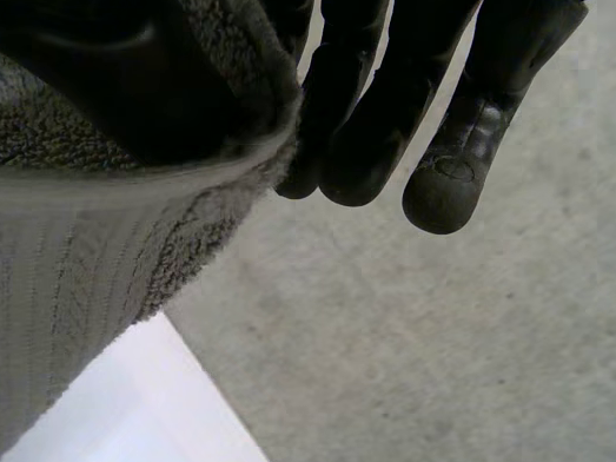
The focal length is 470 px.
In this image, pixel [282, 417] is behind pixel [72, 451] by roughly 31.1 centimeters.
The image puts pixel [308, 231] at a depth of 71.2 centimeters.
The distance from pixel [72, 451] to pixel [350, 272] is 42.9 centimeters.
The z-distance from the camera to pixel [442, 276] is 69.8 centimeters.
The distance from the camera to pixel [464, 343] is 70.6 centimeters.
Pixel [430, 360] has a depth from the camera of 71.5 centimeters.
